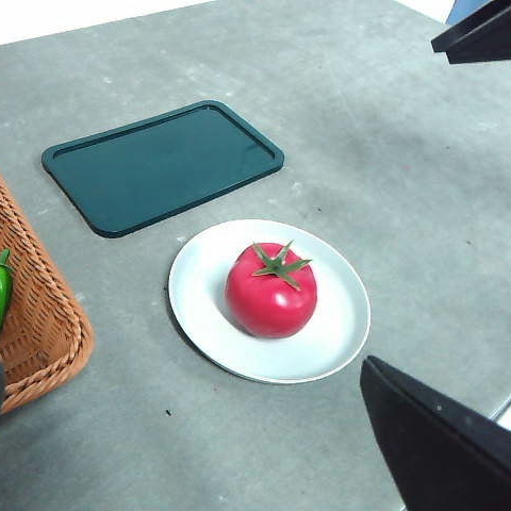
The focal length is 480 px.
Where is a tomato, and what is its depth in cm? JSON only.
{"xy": [269, 292], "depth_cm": 41.1}
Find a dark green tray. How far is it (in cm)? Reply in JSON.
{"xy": [130, 176], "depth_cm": 56.3}
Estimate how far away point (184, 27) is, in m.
0.848
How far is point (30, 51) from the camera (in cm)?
73.9
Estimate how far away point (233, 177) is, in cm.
58.0
